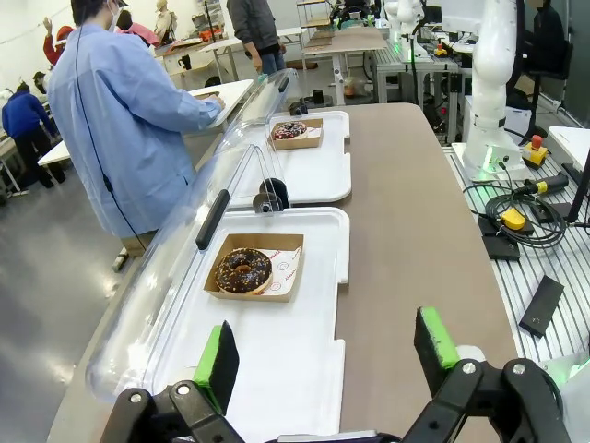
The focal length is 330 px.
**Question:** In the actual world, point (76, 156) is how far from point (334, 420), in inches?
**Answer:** ~34.9 in

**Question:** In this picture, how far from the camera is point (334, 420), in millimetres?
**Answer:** ~335 mm

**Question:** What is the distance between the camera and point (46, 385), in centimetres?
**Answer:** ~128.4 cm

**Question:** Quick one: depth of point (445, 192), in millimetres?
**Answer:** ~650 mm

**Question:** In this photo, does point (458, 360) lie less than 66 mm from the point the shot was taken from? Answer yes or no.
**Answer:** no

